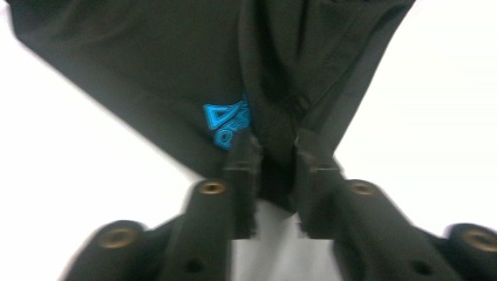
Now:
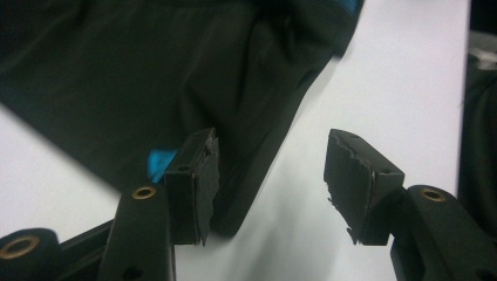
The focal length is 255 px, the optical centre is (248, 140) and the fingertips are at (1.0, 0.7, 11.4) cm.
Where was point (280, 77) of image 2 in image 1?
[350, 19]
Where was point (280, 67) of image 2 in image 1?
[352, 6]
